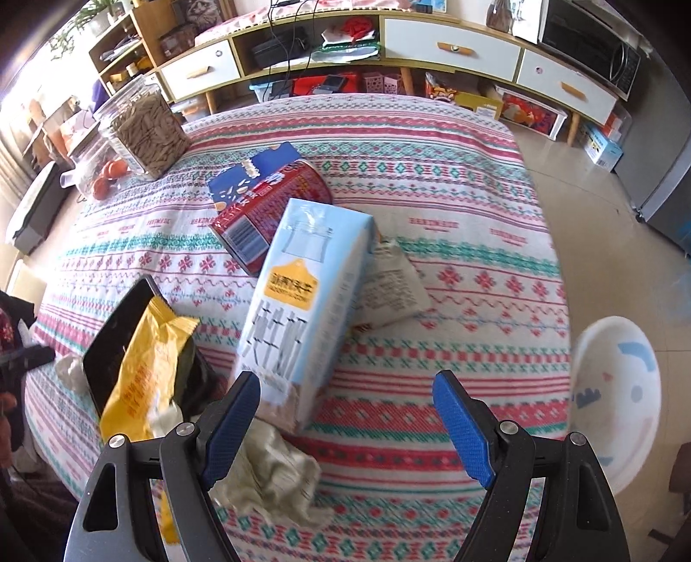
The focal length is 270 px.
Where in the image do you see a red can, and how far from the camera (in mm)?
(268, 215), 162 mm

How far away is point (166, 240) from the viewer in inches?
8.68

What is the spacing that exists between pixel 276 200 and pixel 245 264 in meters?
0.047

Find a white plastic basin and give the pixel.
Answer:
[613,389]

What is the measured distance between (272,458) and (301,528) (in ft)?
0.220

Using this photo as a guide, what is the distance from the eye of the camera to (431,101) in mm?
274

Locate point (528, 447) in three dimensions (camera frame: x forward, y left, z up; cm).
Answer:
(5.8, -5.5, -4.3)

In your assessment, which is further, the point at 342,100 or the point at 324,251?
the point at 342,100

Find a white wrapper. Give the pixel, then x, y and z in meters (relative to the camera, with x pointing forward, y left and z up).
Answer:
[393,289], at (0.162, -0.028, 0.009)

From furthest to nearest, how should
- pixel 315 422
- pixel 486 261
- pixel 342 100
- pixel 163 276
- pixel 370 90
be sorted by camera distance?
pixel 370 90 → pixel 342 100 → pixel 163 276 → pixel 486 261 → pixel 315 422

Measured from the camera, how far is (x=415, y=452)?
139 millimetres

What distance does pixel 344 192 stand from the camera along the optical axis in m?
0.217

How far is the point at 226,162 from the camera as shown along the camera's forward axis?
10.04 inches

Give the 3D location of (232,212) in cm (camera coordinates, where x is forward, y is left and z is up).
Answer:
(15.9, 7.7, 6.1)

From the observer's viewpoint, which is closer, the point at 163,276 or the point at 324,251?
the point at 324,251

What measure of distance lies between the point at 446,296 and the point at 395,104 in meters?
0.273

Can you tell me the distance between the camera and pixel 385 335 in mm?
169

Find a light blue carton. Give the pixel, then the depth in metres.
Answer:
[302,302], 0.123 metres

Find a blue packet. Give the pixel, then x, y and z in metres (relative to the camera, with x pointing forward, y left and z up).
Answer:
(245,177), at (0.208, 0.091, 0.114)

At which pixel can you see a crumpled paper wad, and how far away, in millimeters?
[271, 475], 107 millimeters

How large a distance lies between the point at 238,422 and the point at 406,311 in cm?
11.7

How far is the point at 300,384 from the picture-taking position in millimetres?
121

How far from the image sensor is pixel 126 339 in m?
0.173
